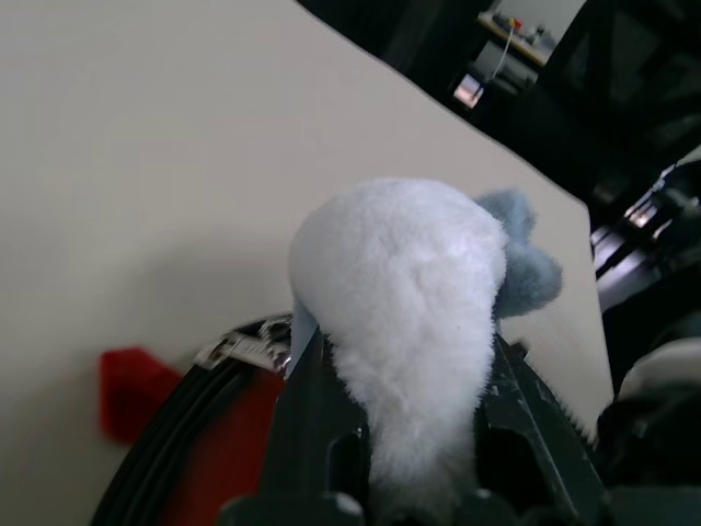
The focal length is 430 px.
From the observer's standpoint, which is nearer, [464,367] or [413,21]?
[464,367]

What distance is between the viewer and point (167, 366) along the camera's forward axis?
12.5 cm

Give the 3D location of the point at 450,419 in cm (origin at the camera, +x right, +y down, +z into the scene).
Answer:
(1.4, 2.2, 6.0)

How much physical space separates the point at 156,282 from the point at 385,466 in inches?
4.60

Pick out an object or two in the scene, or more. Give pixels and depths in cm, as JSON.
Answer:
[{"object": "case", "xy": [225, 449], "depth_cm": 11.0}]

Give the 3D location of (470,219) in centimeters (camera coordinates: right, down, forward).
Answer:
(2.2, -0.8, 8.0)

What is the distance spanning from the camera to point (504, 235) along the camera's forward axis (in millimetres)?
86

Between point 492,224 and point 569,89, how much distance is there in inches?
43.43

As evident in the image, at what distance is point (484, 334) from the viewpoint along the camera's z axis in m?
0.067

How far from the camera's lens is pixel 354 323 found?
6.8 centimetres

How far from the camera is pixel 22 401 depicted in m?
0.107

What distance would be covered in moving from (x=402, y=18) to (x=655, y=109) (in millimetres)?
586

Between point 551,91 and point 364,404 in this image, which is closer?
point 364,404

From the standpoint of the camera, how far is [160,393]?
0.391ft

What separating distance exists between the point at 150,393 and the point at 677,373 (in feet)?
0.560

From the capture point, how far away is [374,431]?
0.061 meters

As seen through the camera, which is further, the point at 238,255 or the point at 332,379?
the point at 238,255

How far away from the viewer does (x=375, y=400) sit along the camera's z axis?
6.2cm
